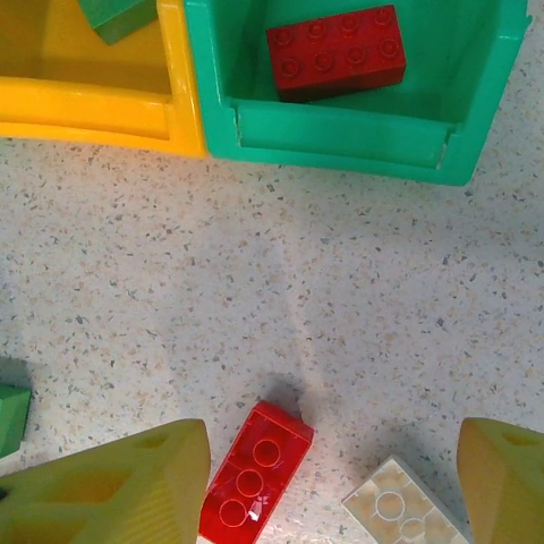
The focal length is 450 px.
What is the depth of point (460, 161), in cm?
19.3
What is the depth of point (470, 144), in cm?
18.6
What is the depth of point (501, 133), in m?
0.23
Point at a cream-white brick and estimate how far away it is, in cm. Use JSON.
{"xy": [404, 504], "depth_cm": 20.0}
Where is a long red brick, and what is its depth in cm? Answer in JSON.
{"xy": [336, 51], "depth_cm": 21.2}
